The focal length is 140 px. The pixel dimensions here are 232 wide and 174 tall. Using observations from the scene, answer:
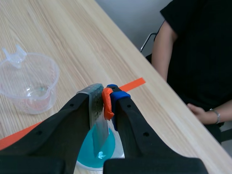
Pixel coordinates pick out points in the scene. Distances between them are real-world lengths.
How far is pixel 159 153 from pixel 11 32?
46.5cm

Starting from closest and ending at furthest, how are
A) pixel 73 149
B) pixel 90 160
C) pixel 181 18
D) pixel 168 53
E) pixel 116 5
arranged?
pixel 73 149, pixel 90 160, pixel 181 18, pixel 168 53, pixel 116 5

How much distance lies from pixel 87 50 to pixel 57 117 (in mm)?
359

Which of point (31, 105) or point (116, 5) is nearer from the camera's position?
point (31, 105)

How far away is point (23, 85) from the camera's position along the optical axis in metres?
0.29

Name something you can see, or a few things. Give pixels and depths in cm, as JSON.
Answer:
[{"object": "orange clip", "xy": [107, 103], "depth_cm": 10.7}]

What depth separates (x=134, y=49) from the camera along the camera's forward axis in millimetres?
468

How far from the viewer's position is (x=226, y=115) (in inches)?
21.45

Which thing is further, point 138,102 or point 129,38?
point 129,38

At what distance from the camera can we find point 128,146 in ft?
0.25

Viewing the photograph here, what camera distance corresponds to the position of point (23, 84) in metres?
0.28

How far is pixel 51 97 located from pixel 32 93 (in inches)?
2.88

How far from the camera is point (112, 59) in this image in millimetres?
417

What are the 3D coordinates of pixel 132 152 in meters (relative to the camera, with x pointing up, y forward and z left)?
(-0.032, 0.069, -0.007)

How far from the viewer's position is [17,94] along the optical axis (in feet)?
0.94

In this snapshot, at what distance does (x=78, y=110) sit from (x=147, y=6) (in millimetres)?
785

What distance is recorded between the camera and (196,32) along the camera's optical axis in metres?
0.51

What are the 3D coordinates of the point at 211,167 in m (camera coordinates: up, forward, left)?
(-0.185, 0.319, -0.212)
